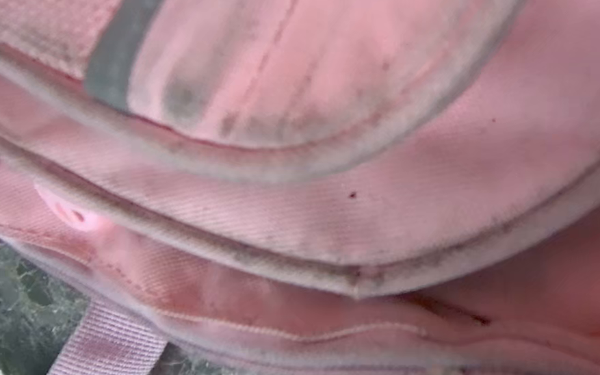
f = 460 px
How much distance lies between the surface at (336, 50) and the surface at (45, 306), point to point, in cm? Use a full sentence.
A straight line from the surface at (336, 50) to the surface at (45, 306) would be 17.6 centimetres long.

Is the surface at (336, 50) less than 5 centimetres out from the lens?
no

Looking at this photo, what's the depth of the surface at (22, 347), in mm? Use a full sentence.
Measured from the camera, the surface at (22, 347) is 220 millimetres away.

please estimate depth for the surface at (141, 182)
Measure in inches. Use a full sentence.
The camera sees the surface at (141, 182) at a depth of 4.2 inches.

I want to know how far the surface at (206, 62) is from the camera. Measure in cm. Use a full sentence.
The surface at (206, 62) sits 8.5 centimetres from the camera.

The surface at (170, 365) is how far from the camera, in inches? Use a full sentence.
The camera sees the surface at (170, 365) at a depth of 7.0 inches.

